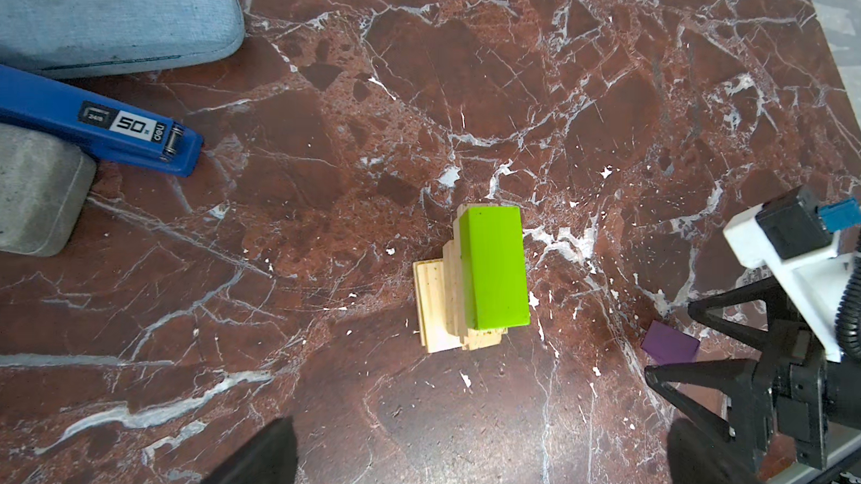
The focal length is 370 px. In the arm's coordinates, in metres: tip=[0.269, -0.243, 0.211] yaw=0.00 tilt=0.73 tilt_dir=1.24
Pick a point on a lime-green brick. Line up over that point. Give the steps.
Lime-green brick: pixel (496, 271)
Going straight down, the gripper lands at: (408, 364)
Gap right in the picture ≈ 0.033 m
Gap up in the picture ≈ 0.054 m
Picture right, in the arm's axes = (cos(yaw), sin(yaw)) = (cos(0.00), sin(0.00)) = (1.000, 0.000)
Picture up, in the arm's axes = (-sin(yaw), cos(yaw)) = (0.000, 1.000)
Move = gap right × picture right + gap up × picture up = 0.033 × (1.000, 0.000) + 0.054 × (0.000, 1.000) = (0.033, 0.054) m
New position = tip + move = (0.269, -0.243) + (0.033, 0.054) = (0.302, -0.189) m
Length of the move = √(0.033² + 0.054²) = 0.063 m
Lined up already (within 0.02 m)? 0.063 ≥ 0.02, so no
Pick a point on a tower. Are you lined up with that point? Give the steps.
Tower: pixel (436, 304)
Going straight down, the gripper lands at: (408, 364)
Gap right in the picture ≈ 0.016 m
Gap up in the picture ≈ 0.041 m
Picture right, in the arm's axes = (cos(yaw), sin(yaw)) = (cos(0.00), sin(0.00)) = (1.000, 0.000)
Picture up, in the arm's axes = (-sin(yaw), cos(yaw)) = (0.000, 1.000)
Move = gap right × picture right + gap up × picture up = 0.016 × (1.000, 0.000) + 0.041 × (0.000, 1.000) = (0.016, 0.041) m
New position = tip + move = (0.269, -0.243) + (0.016, 0.041) = (0.285, -0.202) m
Length of the move = √(0.016² + 0.041²) = 0.044 m
Lined up (within 0.02 m)? 0.044 ≥ 0.02, so no
